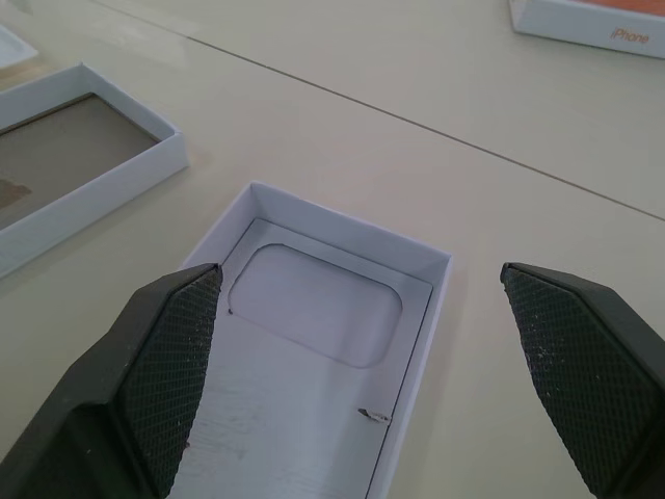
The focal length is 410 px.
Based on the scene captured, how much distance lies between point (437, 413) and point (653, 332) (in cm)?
10.6

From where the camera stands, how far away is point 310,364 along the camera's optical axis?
0.166 m

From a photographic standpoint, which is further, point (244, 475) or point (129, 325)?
point (244, 475)

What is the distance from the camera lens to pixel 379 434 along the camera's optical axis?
15.0cm

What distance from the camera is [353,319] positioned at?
18.0 centimetres

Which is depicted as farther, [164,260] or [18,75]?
[18,75]

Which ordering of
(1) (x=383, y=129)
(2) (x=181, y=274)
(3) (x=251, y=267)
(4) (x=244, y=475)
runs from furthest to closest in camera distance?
1. (1) (x=383, y=129)
2. (3) (x=251, y=267)
3. (4) (x=244, y=475)
4. (2) (x=181, y=274)

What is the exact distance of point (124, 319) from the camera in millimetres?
69

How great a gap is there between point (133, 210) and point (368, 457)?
0.163 m

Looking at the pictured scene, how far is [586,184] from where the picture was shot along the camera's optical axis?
250 mm

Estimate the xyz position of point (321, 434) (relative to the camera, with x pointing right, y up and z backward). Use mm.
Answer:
(-2, -68, -150)

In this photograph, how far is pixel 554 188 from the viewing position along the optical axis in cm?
24.5

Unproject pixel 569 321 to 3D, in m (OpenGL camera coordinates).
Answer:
(0.045, -0.013, -0.075)

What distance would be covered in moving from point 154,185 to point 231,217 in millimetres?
61

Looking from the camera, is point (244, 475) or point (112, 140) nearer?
point (244, 475)

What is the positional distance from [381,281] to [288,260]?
0.046 meters

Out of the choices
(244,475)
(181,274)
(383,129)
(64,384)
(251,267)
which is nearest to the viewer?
(64,384)

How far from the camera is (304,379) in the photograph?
162mm

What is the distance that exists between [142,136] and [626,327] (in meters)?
0.253

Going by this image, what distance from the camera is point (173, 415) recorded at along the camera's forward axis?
70 mm

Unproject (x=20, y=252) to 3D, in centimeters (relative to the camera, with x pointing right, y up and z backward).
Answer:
(-13.7, -0.1, -18.1)

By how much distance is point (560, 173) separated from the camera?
0.254 metres

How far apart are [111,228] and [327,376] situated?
131 millimetres
